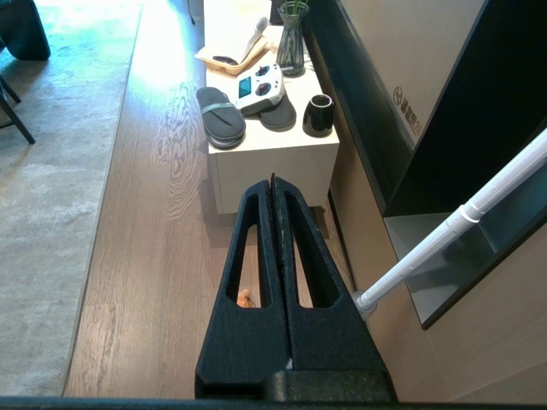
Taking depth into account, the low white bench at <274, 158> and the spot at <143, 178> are 68.4 cm apart.
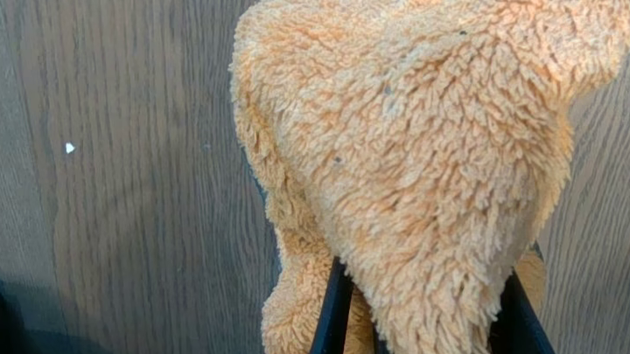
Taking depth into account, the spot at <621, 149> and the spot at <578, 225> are 6.7 cm apart.
